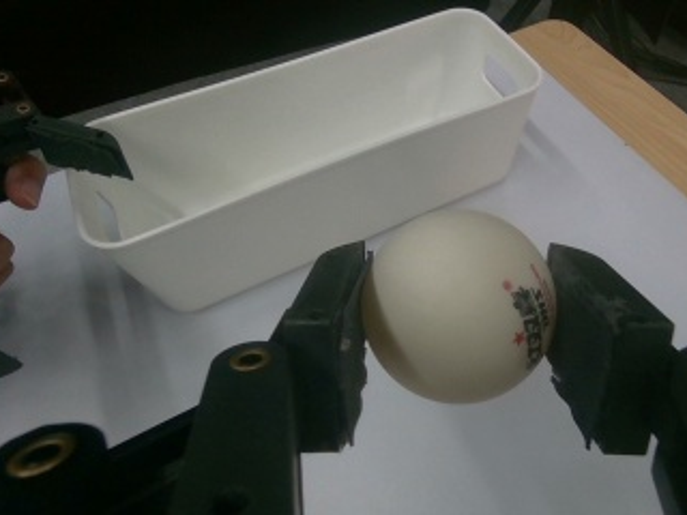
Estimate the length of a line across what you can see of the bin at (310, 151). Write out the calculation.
Physical size ≈ 26.0 cm
Opposite edges: (82, 234), (535, 93)
Size in pixels = sqrt((535 - 82)^2 + (234 - 93)^2) = 474 px
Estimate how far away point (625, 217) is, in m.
0.349
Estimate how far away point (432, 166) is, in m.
0.299
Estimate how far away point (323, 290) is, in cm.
8.3
